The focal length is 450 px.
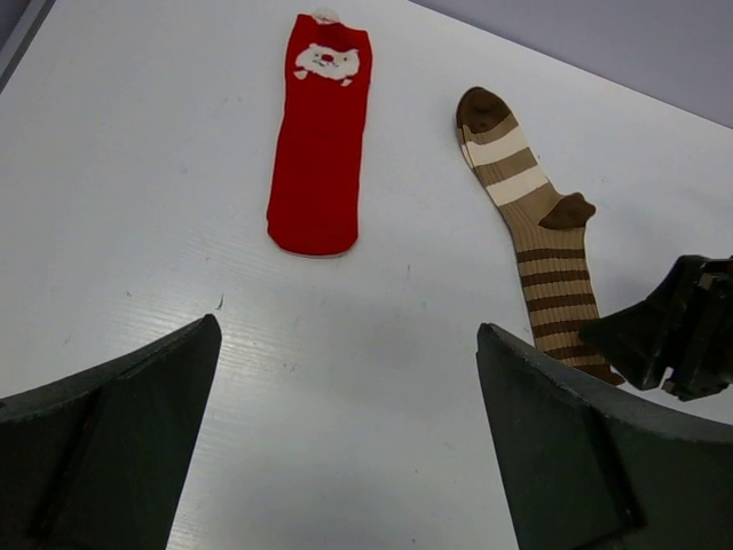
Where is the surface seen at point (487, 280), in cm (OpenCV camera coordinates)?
(11.7, 0.2, 42.7)

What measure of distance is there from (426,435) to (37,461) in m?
0.339

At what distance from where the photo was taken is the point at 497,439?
0.126 metres

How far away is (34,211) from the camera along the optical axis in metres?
0.347

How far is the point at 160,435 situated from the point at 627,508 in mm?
98

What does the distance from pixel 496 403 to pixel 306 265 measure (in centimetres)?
28.0

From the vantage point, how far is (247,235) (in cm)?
38.3

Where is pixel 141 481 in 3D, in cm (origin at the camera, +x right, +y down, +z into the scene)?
(-5.0, 4.6, 9.9)

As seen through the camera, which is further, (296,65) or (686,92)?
(686,92)

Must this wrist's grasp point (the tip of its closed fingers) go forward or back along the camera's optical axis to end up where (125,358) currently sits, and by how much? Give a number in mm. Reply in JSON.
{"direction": "back", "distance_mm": 42}

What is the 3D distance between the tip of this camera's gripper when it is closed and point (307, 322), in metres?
0.231

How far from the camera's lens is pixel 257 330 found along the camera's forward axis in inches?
14.32

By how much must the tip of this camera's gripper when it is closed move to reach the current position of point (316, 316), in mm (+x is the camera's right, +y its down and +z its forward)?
(-35, 15, 229)

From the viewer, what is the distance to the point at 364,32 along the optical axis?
456 millimetres

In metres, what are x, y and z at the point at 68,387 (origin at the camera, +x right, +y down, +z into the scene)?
(-0.058, 0.022, 0.087)

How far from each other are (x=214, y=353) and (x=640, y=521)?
0.398 feet

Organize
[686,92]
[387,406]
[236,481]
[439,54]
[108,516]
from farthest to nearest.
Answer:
[686,92]
[439,54]
[387,406]
[236,481]
[108,516]

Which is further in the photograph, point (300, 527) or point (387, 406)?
point (387, 406)

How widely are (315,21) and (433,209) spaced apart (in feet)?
0.731

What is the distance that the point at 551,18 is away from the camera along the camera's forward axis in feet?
1.583

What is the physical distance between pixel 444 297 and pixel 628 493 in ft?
1.148

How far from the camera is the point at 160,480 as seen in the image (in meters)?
0.109

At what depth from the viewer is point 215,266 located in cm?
36.9

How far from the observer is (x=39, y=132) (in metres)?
0.365

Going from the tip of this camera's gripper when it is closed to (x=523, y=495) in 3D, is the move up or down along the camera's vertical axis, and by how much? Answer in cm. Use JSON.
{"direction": "down", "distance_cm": 3.4}

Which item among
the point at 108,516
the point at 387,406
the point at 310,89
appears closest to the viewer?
the point at 108,516

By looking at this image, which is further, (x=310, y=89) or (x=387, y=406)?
(x=310, y=89)
